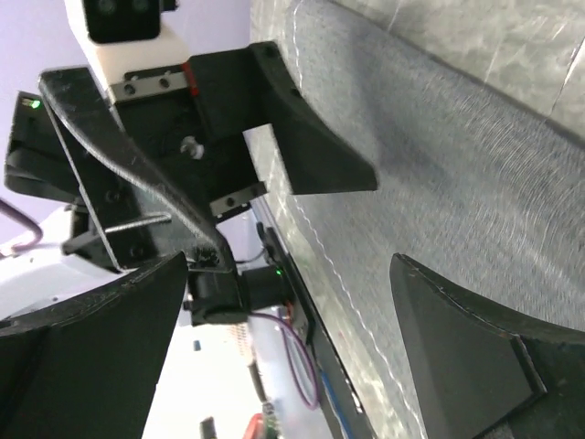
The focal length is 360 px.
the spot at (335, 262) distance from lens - 37.1 centimeters
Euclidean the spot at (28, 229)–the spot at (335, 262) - 28.1 centimeters
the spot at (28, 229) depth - 30.8 centimeters
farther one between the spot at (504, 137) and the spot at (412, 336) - The spot at (504, 137)
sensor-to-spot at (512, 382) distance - 6.4 centimeters
